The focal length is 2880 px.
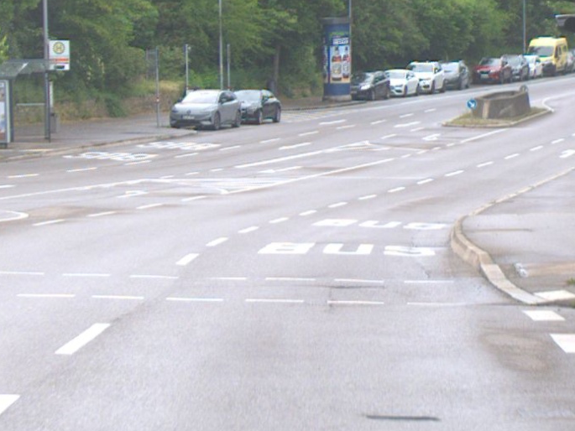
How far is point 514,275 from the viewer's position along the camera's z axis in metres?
29.2

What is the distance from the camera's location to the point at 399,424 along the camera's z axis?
48.4 feet

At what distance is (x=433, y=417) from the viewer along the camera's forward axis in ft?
49.6

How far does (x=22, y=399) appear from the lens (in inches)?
618

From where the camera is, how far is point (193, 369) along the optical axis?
17.9 m

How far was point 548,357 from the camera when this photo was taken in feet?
61.6
